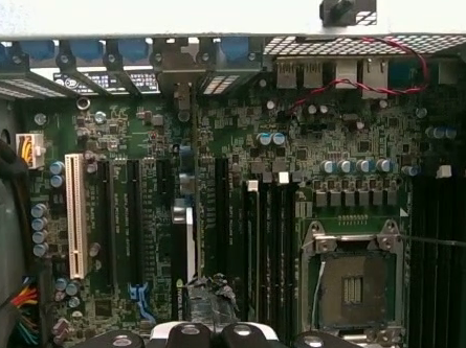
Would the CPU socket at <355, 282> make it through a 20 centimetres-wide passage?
Yes
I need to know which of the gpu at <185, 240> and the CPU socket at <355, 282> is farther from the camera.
CPU socket
